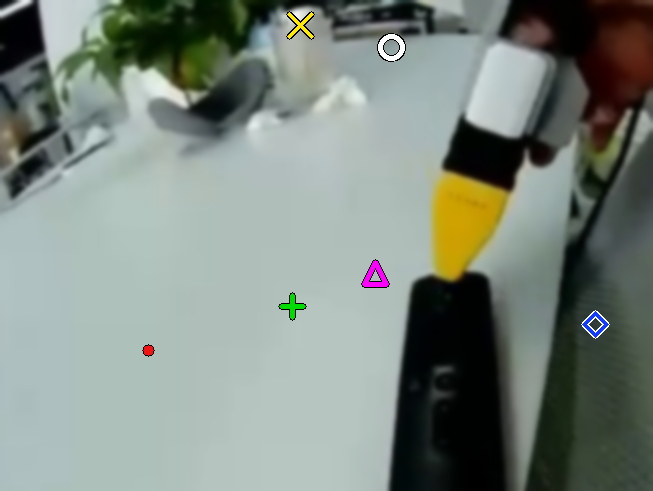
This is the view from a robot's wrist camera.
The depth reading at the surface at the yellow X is 515 millimeters.
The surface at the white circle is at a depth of 1031 millimeters.
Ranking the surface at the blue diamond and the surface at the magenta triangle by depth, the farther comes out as the surface at the magenta triangle.
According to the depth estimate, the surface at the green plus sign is 227 millimeters from the camera.
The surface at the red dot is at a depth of 228 millimeters.
